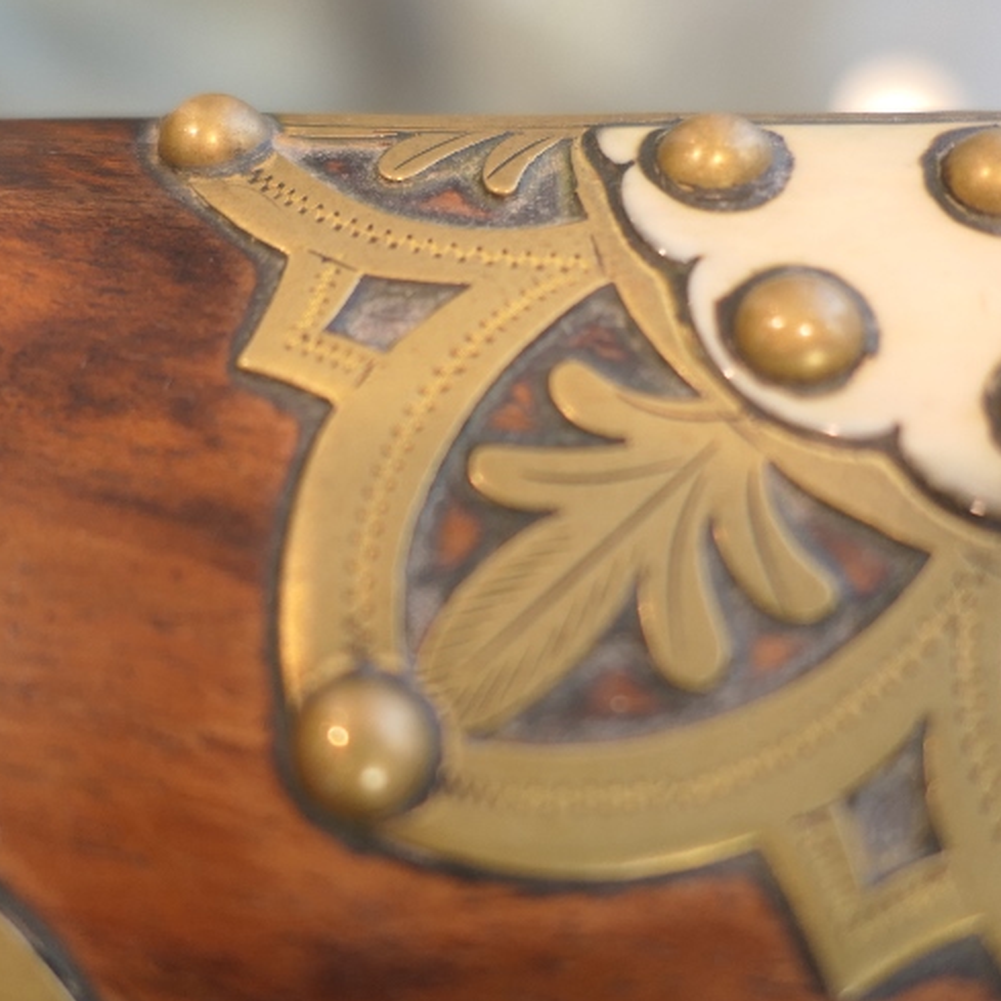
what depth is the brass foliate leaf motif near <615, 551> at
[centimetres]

It's 9.2 cm away.

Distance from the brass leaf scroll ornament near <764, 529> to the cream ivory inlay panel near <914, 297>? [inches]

Looks like 0.5 in.

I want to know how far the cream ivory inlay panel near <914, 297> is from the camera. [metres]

Looks like 0.097 m.

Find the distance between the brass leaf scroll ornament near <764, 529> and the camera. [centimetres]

I'd say 9.3 cm.

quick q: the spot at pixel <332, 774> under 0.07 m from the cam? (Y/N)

N

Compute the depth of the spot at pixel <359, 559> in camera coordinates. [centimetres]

Maybe 9.2 cm.

